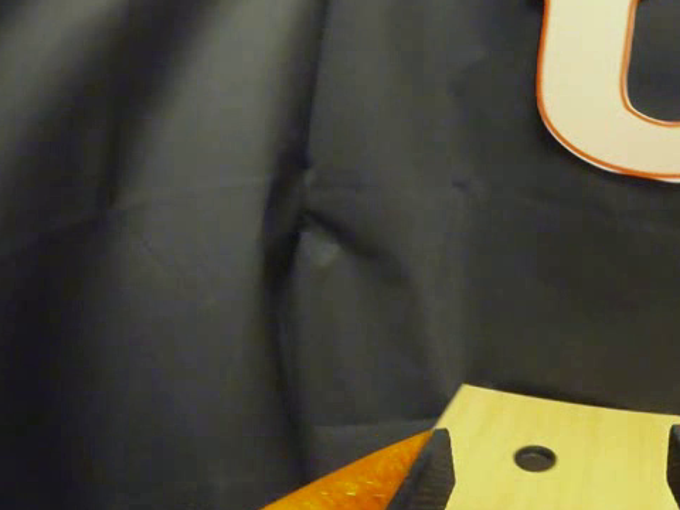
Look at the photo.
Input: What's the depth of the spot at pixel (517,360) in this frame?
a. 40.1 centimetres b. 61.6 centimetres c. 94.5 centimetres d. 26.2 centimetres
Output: b
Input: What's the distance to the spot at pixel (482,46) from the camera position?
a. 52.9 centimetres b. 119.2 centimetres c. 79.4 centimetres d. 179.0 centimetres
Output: a
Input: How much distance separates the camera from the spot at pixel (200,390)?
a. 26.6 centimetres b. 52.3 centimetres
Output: b
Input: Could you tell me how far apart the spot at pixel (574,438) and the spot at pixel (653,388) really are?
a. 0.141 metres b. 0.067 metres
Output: a
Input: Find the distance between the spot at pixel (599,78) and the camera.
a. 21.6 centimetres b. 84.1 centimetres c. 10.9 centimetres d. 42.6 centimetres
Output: d
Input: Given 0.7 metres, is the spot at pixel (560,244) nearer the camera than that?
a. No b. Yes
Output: b
